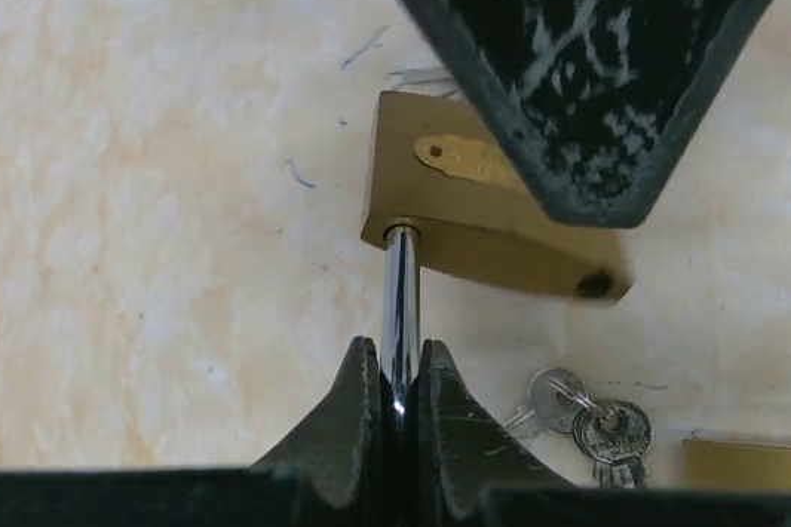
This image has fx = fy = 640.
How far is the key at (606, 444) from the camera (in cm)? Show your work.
True size ≈ 2.0 cm
Opposite edges: (576, 444), (650, 444)
Apparent size = 650 - 576 = 74 px
Distance = focal length · true size / apparent size = 640 · 2.0 / 74 = 17.3 cm
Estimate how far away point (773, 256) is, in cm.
16.3
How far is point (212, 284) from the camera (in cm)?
27.3
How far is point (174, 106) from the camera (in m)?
0.303
